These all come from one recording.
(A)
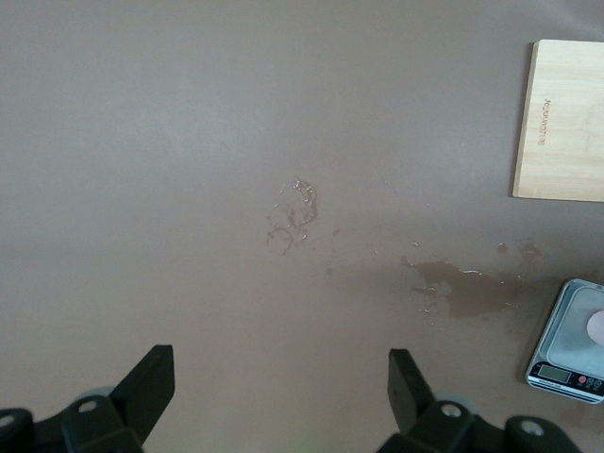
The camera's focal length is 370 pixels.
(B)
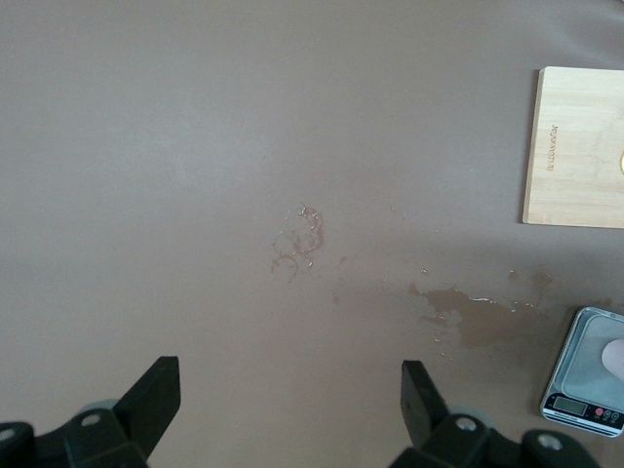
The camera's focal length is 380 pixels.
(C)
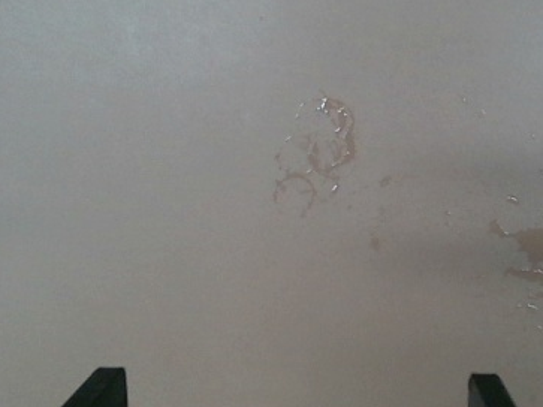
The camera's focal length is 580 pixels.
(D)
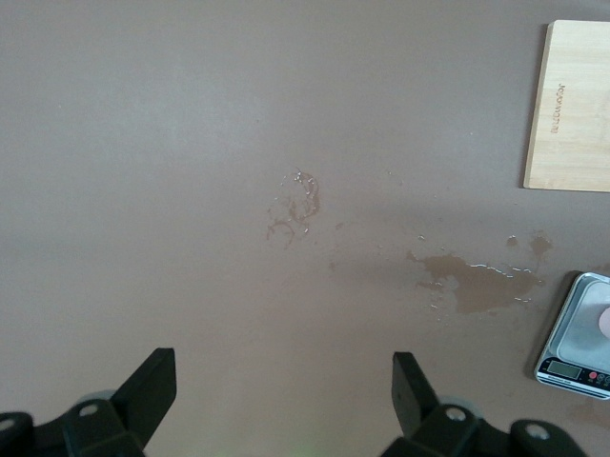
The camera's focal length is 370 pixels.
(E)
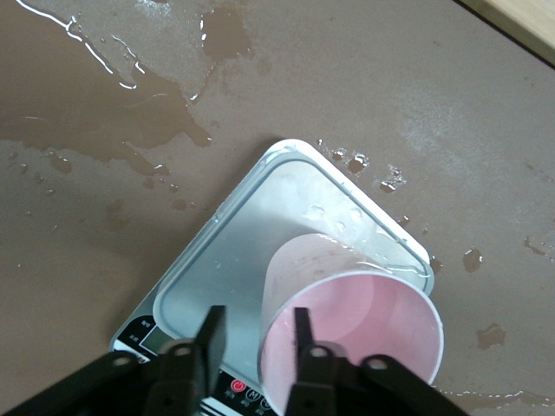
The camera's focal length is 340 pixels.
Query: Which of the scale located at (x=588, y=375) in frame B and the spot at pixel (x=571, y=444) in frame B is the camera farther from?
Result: Between the scale located at (x=588, y=375) in frame B and the spot at pixel (x=571, y=444) in frame B, the one lying at greater depth is the scale located at (x=588, y=375) in frame B.
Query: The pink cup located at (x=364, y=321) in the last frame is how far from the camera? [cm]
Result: From the look of it, the pink cup located at (x=364, y=321) in the last frame is 20.4 centimeters from the camera.
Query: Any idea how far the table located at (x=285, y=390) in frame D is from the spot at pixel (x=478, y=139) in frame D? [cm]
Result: As the crow flies, the table located at (x=285, y=390) in frame D to the spot at pixel (x=478, y=139) in frame D is 52.6 centimeters.
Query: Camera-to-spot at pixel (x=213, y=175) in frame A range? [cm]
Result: From the lens, the spot at pixel (x=213, y=175) in frame A is about 59.2 centimeters away.
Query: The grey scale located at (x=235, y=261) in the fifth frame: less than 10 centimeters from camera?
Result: No
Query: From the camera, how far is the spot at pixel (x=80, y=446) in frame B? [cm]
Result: The distance from the camera to the spot at pixel (x=80, y=446) in frame B is 9.3 centimeters.
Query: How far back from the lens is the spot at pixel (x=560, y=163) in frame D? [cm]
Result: The spot at pixel (x=560, y=163) in frame D appears at a camera distance of 56.4 centimeters.
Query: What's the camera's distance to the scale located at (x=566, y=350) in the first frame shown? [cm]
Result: The scale located at (x=566, y=350) in the first frame shown lies at roughly 60.5 centimeters from the camera.
